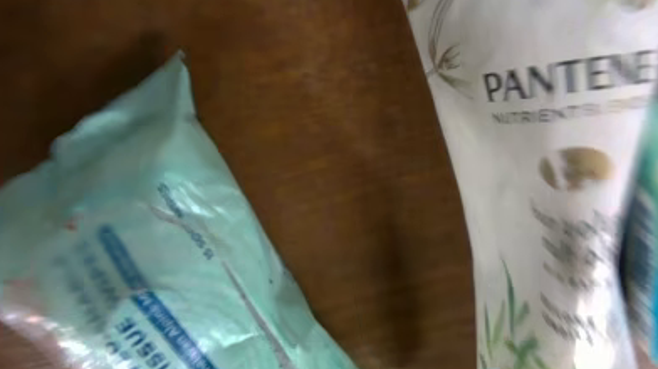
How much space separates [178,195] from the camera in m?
0.13

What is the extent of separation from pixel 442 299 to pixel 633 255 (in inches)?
2.25

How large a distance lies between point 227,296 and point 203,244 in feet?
0.05

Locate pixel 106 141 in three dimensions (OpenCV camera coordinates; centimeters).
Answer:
(-5.8, -1.1, 14.5)

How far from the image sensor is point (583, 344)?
103mm

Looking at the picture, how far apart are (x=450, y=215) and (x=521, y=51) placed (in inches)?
2.68

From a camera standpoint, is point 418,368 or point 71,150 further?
point 418,368

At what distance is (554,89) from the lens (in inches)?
3.89

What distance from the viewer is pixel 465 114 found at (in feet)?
0.38

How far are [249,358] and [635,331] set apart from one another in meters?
0.12

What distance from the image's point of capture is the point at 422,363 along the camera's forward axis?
18.0 cm

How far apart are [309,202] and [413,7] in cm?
6.9

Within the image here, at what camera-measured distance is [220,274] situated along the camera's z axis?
5.32 inches

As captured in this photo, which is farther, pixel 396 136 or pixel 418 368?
pixel 418 368

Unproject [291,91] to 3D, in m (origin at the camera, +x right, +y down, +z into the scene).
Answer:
(-0.010, -0.025, 0.152)

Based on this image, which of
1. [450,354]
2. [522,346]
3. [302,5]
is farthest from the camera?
[450,354]

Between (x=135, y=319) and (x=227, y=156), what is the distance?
2.10 inches

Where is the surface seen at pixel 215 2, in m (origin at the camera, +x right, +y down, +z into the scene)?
(-0.029, -0.047, 0.146)

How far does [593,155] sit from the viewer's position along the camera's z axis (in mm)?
98

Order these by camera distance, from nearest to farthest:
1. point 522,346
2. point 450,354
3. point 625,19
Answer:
1. point 625,19
2. point 522,346
3. point 450,354

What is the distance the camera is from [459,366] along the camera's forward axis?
7.06 inches

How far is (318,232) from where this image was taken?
16.7 cm

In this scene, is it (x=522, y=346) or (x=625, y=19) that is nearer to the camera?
(x=625, y=19)
